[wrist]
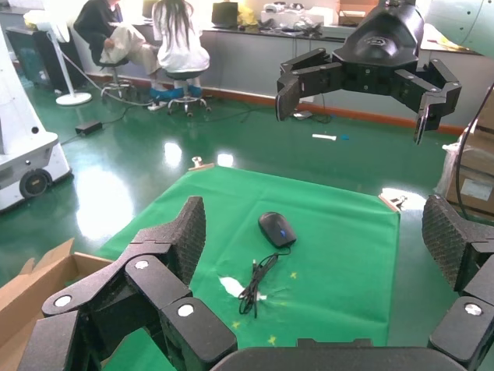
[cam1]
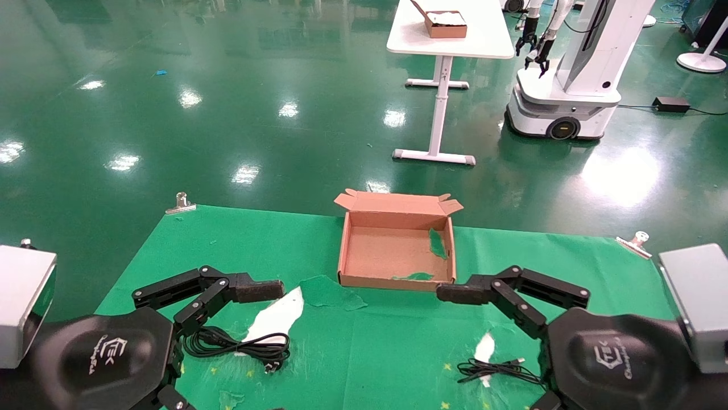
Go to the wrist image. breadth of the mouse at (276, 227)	2.4 in
